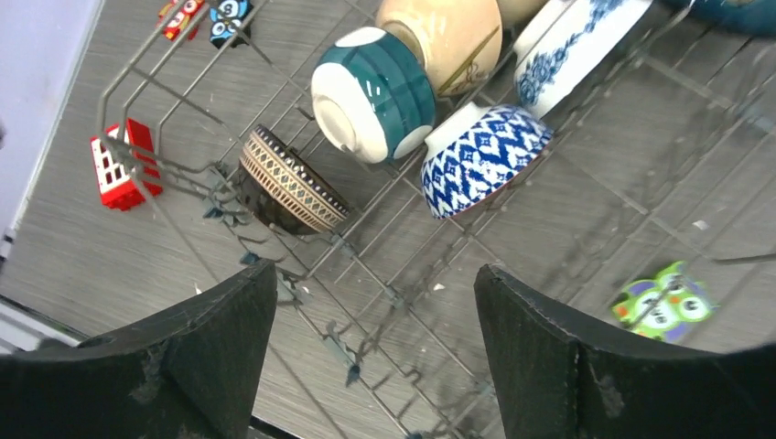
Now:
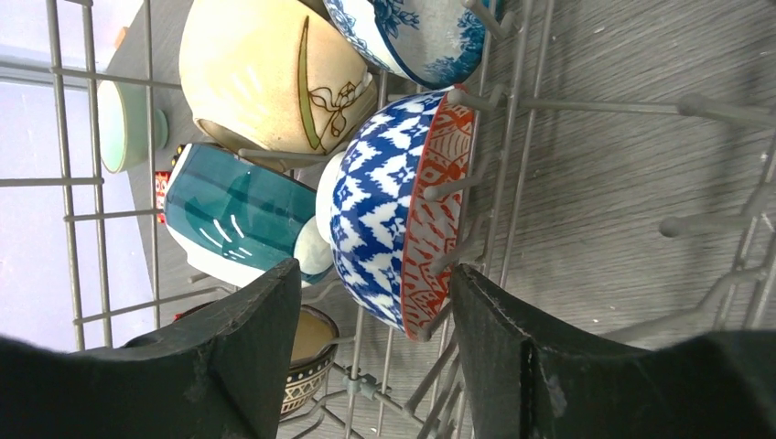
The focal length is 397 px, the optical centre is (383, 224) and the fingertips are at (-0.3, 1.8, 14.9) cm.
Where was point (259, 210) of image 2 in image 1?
[412, 101]
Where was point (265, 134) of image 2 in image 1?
[433, 63]
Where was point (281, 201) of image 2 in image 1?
[423, 105]
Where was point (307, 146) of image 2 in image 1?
[440, 85]
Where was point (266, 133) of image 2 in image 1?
[434, 63]
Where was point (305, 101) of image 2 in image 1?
[465, 65]
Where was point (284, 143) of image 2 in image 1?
[435, 74]
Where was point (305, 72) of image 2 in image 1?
[477, 52]
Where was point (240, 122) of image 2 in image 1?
[430, 47]
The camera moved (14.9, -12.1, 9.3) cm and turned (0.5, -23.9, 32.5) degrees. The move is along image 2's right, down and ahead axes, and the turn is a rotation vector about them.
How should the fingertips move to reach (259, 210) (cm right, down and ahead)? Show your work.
Same point in image 1: (412, 101)
Lens distortion: small
Without the rotation = (412, 101) rotated by (-0.5, 23.9, -32.5) degrees = (503, 50)
Shift in x = 503 - 259 = 244 px
Pixels from centre = 503 - 383 = 120 px
Depth = (focal length × move right - pixels from centre × move ahead) / shift = (397 × 14.9 - 120 × 9.3) / 244 = (5915.3 - 1116) / 244 = 4799.3 / 244 = 19.7 cm
Right of the camera = (x - centre x) × depth / focal length = (259 - 383) × 19.7 / 397 = -6.2 cm
Down from the camera = (y - centre y) × depth / focal length = (210 - 224) × 19.7 / 397 = -0.7 cm
From the fingertips = (right, down, depth) - fingertips = (-6.2, -0.7, 19.7) - (-0.3, 1.8, 14.9) = (-5.9, -2.5, 4.8) cm
Between the fingers? no
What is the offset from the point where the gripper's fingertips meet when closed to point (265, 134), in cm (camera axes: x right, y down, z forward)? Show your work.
Same point in image 1: (433, 63)
Lens distortion: small
Without the rotation = (433, 63) rotated by (-0.5, 23.9, -32.5) degrees = (500, 2)
Shift in x = 500 - 265 = 235 px
Pixels from centre = 500 - 383 = 117 px
Depth = (focal length × move right - pixels from centre × move ahead) / shift = (397 × 14.9 - 117 × 9.3) / 235 = (5915.3 - 1088.1) / 235 = 4827.2 / 235 = 20.5 cm
Right of the camera = (x - centre x) × depth / focal length = (265 - 383) × 20.5 / 397 = -6.1 cm
Down from the camera = (y - centre y) × depth / focal length = (134 - 224) × 20.5 / 397 = -4.6 cm
From the fingertips = (right, down, depth) - fingertips = (-6.1, -4.6, 20.5) - (-0.3, 1.8, 14.9) = (-5.8, -6.4, 5.6) cm
Between the fingers? no
